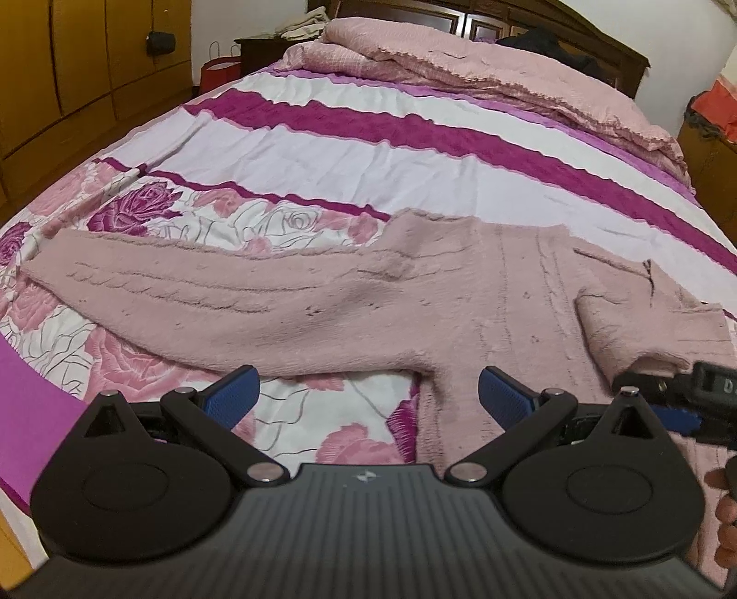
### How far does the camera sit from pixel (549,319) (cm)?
About 27.6 centimeters.

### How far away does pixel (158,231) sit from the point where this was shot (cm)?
About 29.5 centimeters.

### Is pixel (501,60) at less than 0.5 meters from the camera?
Nope.

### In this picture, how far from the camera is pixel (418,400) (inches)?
About 8.4 inches.

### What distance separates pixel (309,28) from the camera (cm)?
About 138.9 centimeters.

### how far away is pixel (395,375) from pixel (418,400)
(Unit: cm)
About 2.2 centimeters.

